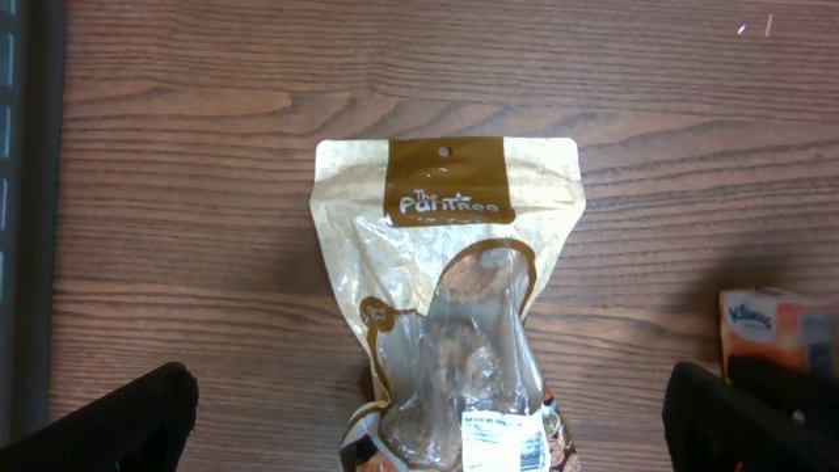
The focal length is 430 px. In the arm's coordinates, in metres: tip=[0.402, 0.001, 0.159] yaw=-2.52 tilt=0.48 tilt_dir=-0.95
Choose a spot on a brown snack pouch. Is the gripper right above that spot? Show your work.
Brown snack pouch: pixel (447, 214)
Spot straight below the gripper: (418, 304)
Gap right in the picture ≈ 0.015 m
Gap up in the picture ≈ 0.048 m
Picture right, in the arm's axes = (cos(yaw), sin(yaw)) = (cos(-2.52), sin(-2.52)) = (-0.813, -0.582)
Picture up, in the arm's axes = (-sin(yaw), cos(yaw)) = (0.582, -0.813)
Move = gap right × picture right + gap up × picture up = 0.015 × (-0.813, -0.582) + 0.048 × (0.582, -0.813) = (0.016, -0.048) m
Goal = tip + move = (0.402, 0.001) + (0.016, -0.048) = (0.418, -0.047) m
Distance to move = √(0.016² + (-0.048)²) = 0.051 m
Lined up (within 0.02 m)? 0.051 ≥ 0.02, so no
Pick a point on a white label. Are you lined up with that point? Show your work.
White label: pixel (505, 441)
Spot straight below the gripper: (418, 304)
Gap right in the picture ≈ 0.048 m
Gap up in the picture ≈ -0.074 m
Picture right, in the arm's axes = (cos(yaw), sin(yaw)) = (cos(-2.52), sin(-2.52)) = (-0.813, -0.582)
Picture up, in the arm's axes = (-sin(yaw), cos(yaw)) = (0.582, -0.813)
Move = gap right × picture right + gap up × picture up = 0.048 × (-0.813, -0.582) + (-0.074) × (0.582, -0.813) = (-0.082, 0.032) m
Goal = tip + move = (0.402, 0.001) + (-0.082, 0.032) = (0.320, 0.033) m
Distance to move = √((-0.082)² + 0.032²) = 0.088 m
Lined up (within 0.02 m)? 0.088 ≥ 0.02, so no
